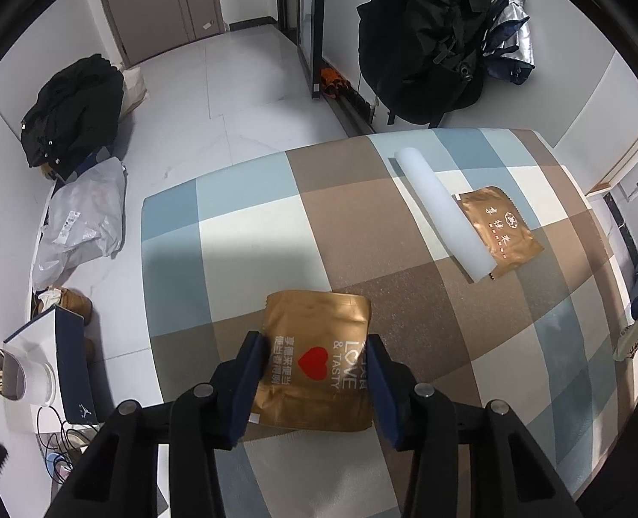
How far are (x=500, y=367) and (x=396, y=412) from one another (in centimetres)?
9.9

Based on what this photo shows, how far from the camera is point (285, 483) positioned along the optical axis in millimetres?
90

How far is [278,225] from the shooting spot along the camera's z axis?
0.14 m

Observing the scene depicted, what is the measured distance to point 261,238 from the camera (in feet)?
0.46

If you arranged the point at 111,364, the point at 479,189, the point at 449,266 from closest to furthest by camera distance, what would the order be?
the point at 449,266, the point at 479,189, the point at 111,364

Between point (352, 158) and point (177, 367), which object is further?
point (352, 158)

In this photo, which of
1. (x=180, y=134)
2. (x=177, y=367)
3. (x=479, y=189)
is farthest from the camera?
(x=180, y=134)

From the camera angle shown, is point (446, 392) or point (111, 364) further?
point (111, 364)

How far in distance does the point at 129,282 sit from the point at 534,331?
0.77 m

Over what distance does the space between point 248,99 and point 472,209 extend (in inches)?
40.08

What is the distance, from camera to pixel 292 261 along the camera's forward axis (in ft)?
0.45

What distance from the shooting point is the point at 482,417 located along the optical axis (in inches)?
2.41

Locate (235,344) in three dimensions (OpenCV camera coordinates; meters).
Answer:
(-0.040, 0.041, 0.117)

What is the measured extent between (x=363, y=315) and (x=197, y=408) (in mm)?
81

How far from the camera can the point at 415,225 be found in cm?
14.9

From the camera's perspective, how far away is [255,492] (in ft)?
0.28

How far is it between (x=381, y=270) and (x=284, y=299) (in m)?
0.05

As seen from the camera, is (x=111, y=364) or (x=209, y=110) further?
(x=209, y=110)

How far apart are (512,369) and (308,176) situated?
17.5cm

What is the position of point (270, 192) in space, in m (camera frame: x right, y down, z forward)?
(-0.029, -0.040, 0.153)

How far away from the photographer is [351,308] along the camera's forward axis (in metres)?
0.12

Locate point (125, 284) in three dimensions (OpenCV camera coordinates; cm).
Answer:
(-50.6, 5.9, 54.9)

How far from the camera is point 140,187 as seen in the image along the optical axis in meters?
0.68
